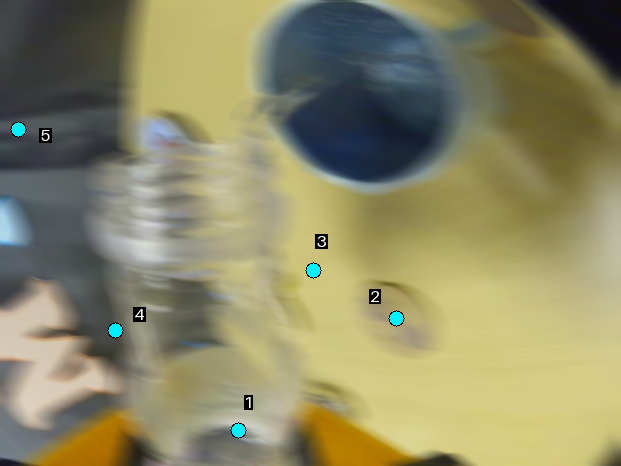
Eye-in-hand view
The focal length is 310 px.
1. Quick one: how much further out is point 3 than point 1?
Point 3 is farther by 24.4 centimeters.
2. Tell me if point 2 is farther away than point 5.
no
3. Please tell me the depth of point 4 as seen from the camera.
Estimated at 55.5 centimeters.
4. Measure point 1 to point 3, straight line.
That's roughly 24.7 centimeters.
